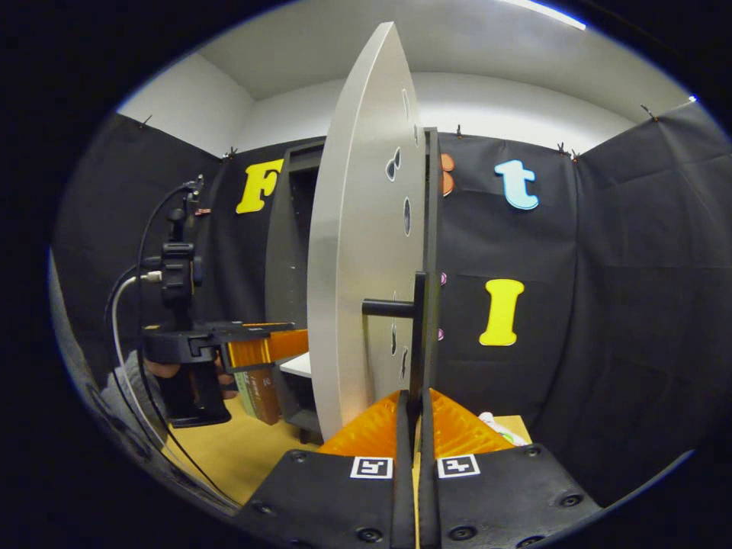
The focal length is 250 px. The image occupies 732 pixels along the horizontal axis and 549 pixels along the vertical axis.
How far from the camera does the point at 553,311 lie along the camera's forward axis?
2.025 feet

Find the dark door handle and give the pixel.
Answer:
(418, 335)

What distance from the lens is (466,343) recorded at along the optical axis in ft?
2.218

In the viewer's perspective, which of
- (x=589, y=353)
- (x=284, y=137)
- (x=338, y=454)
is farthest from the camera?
(x=284, y=137)

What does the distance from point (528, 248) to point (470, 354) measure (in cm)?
42.9

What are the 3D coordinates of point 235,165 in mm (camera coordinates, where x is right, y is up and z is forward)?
(-538, 479, 784)

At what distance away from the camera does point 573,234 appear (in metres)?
0.605

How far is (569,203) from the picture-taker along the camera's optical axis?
1.982 ft

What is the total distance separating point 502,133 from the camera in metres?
0.705

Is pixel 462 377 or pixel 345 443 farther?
pixel 462 377

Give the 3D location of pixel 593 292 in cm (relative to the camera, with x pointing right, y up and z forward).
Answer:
(75.8, -6.5, 55.7)

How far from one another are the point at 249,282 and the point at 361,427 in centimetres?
79.5

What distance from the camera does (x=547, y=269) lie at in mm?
627

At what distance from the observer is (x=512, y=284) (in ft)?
2.136

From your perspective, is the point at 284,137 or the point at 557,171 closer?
the point at 557,171

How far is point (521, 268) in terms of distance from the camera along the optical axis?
647 mm

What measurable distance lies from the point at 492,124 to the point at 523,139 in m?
0.142

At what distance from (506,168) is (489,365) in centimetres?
75.9
